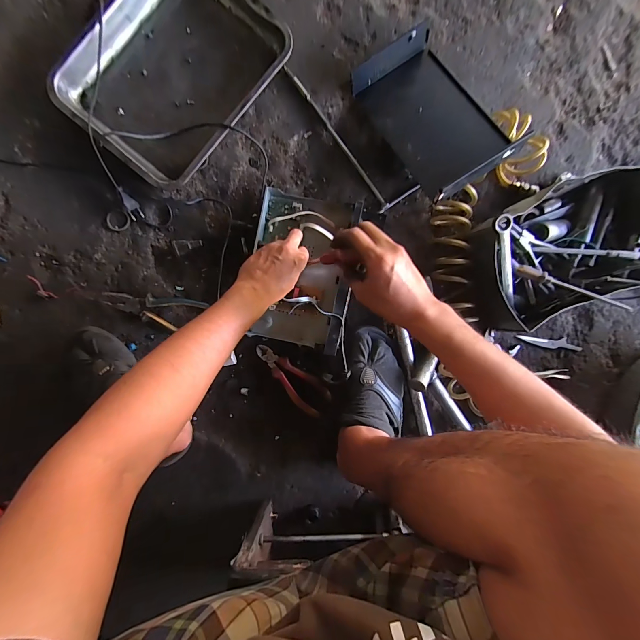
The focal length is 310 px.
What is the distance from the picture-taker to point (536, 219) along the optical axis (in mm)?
590

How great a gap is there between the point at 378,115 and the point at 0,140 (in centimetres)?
66.3

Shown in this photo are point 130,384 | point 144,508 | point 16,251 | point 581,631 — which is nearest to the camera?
point 581,631

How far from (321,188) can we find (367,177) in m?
0.09

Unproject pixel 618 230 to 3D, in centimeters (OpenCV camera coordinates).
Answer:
(54.6, -16.4, 58.5)

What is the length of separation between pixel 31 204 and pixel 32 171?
57 millimetres

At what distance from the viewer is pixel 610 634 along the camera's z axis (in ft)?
0.42

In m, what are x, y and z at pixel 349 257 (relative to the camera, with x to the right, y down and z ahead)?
(0.038, -0.082, 0.411)

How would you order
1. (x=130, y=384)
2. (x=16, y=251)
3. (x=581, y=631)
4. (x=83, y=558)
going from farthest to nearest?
(x=16, y=251) > (x=130, y=384) > (x=83, y=558) > (x=581, y=631)

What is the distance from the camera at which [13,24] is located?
1.681 feet

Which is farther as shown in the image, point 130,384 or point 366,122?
point 366,122

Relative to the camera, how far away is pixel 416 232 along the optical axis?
0.60 m

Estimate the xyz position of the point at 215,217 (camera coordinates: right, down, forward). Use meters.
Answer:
(-0.198, -0.194, 0.580)

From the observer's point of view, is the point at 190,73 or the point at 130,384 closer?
the point at 130,384

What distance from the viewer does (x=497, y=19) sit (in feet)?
1.93

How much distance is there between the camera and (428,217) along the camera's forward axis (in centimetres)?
60.3

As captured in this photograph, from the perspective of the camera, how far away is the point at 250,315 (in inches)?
16.93

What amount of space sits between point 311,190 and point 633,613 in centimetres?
61.1

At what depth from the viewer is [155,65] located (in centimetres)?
53.8

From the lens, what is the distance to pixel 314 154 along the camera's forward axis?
1.922 ft

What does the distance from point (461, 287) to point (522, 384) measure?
0.961 feet

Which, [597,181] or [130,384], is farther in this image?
[597,181]

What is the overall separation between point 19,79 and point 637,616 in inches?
35.98
